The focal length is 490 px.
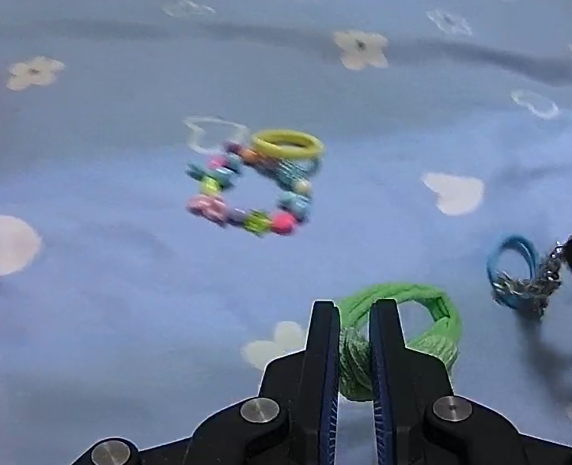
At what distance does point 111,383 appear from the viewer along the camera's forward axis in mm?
186

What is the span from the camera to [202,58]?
1.090 feet

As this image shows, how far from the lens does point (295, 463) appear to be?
7.3cm

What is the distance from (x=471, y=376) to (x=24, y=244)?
0.735 feet

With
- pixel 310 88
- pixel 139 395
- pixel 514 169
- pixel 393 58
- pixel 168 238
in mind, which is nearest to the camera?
pixel 139 395

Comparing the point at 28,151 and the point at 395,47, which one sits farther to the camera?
the point at 395,47

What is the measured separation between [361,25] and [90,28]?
0.750ft

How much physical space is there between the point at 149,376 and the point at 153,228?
0.253ft

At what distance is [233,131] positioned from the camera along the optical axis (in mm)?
288

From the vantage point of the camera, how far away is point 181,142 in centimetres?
27.8

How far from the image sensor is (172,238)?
0.772ft

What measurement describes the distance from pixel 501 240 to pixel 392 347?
0.186m

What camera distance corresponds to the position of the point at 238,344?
0.204 meters

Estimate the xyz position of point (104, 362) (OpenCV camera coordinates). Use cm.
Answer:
(-7.8, 5.5, 19.2)

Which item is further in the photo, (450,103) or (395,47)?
(395,47)

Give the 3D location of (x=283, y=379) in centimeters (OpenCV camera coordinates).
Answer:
(-0.1, 2.9, 9.5)

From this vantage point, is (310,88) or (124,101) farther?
(310,88)

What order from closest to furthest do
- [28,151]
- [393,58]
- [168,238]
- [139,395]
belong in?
[139,395], [168,238], [28,151], [393,58]

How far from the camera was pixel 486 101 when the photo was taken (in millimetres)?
338

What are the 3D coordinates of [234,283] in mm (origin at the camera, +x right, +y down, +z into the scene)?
(-24, 23, 223)

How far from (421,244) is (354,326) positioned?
0.125 metres

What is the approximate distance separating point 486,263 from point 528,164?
10.0cm

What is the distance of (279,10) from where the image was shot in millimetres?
386
